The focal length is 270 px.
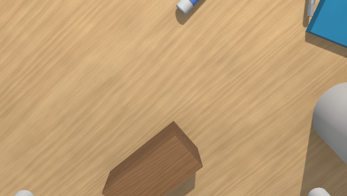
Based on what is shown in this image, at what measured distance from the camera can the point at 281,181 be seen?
275 mm

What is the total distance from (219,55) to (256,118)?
71mm

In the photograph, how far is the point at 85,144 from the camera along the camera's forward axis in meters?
0.258

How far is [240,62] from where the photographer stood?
24.3 centimetres

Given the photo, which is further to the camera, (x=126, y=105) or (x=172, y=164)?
(x=126, y=105)

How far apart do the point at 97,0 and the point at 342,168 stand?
0.938 ft

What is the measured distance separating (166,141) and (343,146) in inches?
5.36

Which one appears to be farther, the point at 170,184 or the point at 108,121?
the point at 108,121

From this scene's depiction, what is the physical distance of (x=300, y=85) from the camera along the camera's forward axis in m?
0.250

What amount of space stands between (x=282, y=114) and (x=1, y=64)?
0.261 metres

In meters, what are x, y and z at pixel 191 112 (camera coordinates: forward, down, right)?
(0.253, 0.013, 0.017)

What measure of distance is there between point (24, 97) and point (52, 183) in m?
0.090

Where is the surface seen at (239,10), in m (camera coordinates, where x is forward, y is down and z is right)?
(0.232, -0.076, 0.057)

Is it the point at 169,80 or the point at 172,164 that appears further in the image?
the point at 169,80

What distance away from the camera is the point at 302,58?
0.244m

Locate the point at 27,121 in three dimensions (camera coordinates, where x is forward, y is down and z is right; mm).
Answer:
(250, 22, -137)

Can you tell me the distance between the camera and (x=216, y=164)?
0.878 ft

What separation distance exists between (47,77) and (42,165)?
0.290 ft

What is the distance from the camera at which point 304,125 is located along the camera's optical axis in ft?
0.854

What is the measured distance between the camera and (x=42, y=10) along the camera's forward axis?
22.7 cm

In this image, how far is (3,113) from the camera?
9.74 inches
